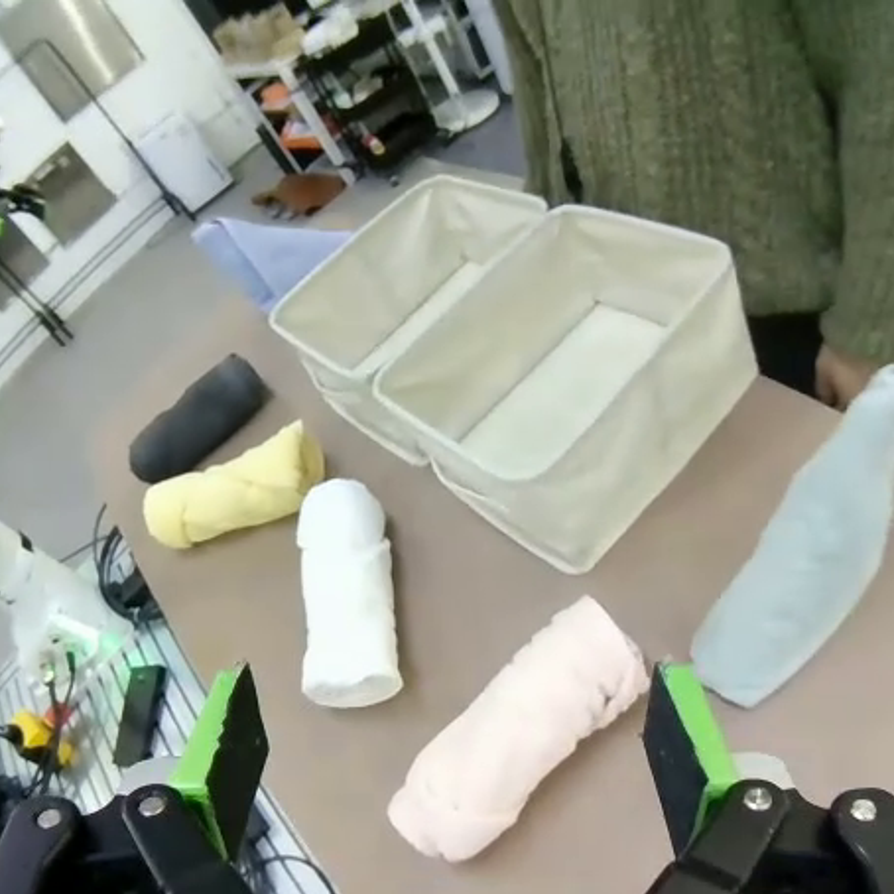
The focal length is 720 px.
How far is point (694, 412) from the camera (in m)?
0.584
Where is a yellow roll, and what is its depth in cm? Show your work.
Location: (260, 487)
Edge pixels: (223, 463), (251, 526)
Size in the image = √((251 − 223)² + (526 − 463)²) = 69 px
Actual size ≈ 7.7 cm
Depth = focal length × actual size / size in the image = 720 × 7.7 / 69 = 80.3 cm
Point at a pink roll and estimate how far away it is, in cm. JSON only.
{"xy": [579, 674], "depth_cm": 47.9}
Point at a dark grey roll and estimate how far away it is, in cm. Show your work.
Location: (225, 398)
Edge pixels: (135, 475), (255, 372)
Size in the image = √((255 − 135)² + (475 − 372)²) = 158 px
Actual size ≈ 20.9 cm
Depth = focal length × actual size / size in the image = 720 × 20.9 / 158 = 95.2 cm
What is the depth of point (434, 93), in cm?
313.8
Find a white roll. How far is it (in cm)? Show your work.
Location: (347, 560)
Edge pixels: (345, 481), (352, 707)
Size in the image = √((352 − 345)² + (707 − 481)²) = 226 px
Actual size ≈ 21.2 cm
Depth = focal length × actual size / size in the image = 720 × 21.2 / 226 = 67.5 cm
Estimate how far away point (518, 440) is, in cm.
71.2
